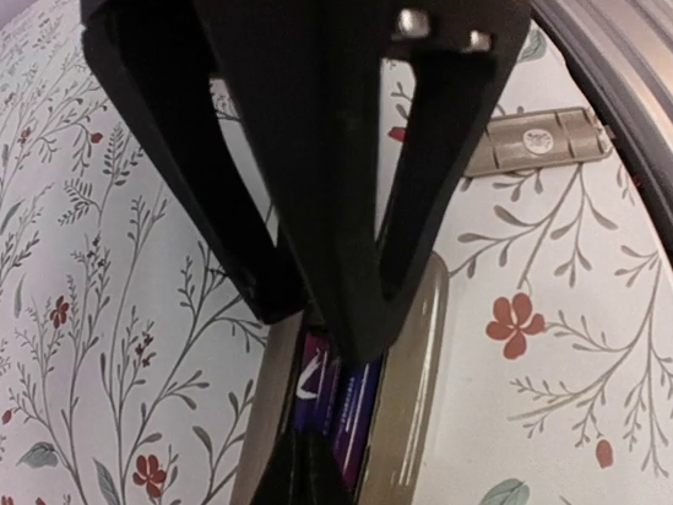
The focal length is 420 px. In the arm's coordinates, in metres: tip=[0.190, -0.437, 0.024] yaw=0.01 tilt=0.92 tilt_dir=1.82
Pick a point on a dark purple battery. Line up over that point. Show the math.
Dark purple battery: pixel (356, 401)
Spot straight below the gripper: (327, 444)
Error right in the picture ≈ 0.012 m
Error up in the picture ≈ 0.012 m
Picture right, in the arm's axes = (cos(yaw), sin(yaw)) = (cos(0.01), sin(0.01)) = (1.000, 0.010)
Picture up, in the arm's axes = (-sin(yaw), cos(yaw)) = (-0.010, 1.000)
Move = error right * picture right + error up * picture up = 0.012 * (1.000, 0.010) + 0.012 * (-0.010, 1.000) = (0.012, 0.012) m
New position = tip + move = (0.190, -0.437) + (0.012, 0.012) = (0.202, -0.425) m
Distance to move = sqrt(0.012^2 + 0.012^2) = 0.017 m
Lined up before moving (within 0.02 m)? 0.017 < 0.02, so yes
